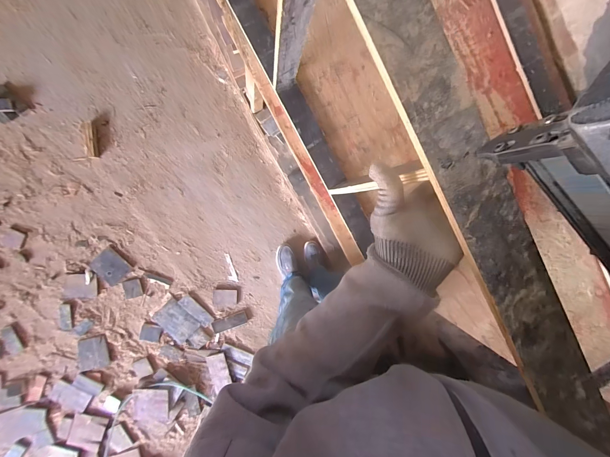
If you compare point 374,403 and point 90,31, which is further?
point 90,31

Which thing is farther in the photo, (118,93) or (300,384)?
(118,93)

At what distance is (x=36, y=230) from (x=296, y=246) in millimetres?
1097

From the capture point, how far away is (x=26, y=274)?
1.15 metres

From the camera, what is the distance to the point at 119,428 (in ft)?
4.26

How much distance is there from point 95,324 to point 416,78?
5.145ft

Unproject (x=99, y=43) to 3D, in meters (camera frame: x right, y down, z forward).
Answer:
(-0.900, -0.814, 1.229)

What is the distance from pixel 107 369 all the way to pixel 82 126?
3.640ft

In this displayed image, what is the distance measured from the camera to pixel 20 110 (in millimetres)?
1194

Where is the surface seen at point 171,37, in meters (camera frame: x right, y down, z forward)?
(-0.614, -0.880, 1.290)

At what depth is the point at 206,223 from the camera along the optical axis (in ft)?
4.54

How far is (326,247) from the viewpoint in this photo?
4.601 feet

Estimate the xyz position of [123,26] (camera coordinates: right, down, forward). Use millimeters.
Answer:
(-810, -900, 1246)

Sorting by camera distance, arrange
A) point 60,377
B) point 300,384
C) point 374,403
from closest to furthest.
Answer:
point 374,403 < point 300,384 < point 60,377

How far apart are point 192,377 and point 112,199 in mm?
931

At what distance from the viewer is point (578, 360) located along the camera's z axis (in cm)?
28.6

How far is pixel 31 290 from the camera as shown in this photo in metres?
1.18

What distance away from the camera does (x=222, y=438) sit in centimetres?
25.3

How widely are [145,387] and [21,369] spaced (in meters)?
0.48

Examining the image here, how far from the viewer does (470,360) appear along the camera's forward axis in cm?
46.9

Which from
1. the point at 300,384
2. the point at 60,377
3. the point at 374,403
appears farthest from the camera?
the point at 60,377

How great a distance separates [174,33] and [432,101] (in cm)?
149.1
